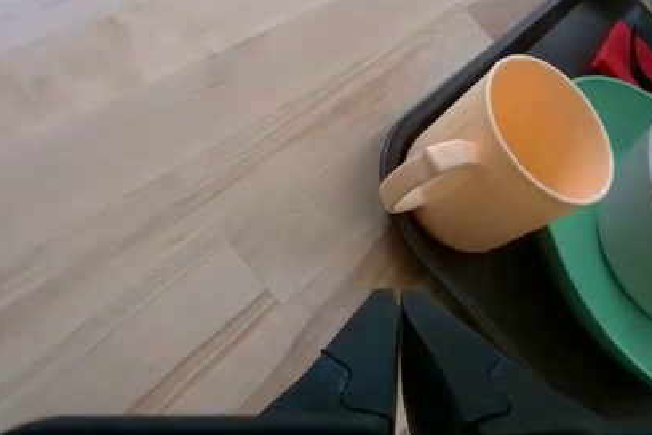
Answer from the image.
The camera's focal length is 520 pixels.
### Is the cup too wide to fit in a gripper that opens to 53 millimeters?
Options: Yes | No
Yes

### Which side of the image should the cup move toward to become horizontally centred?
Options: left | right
left

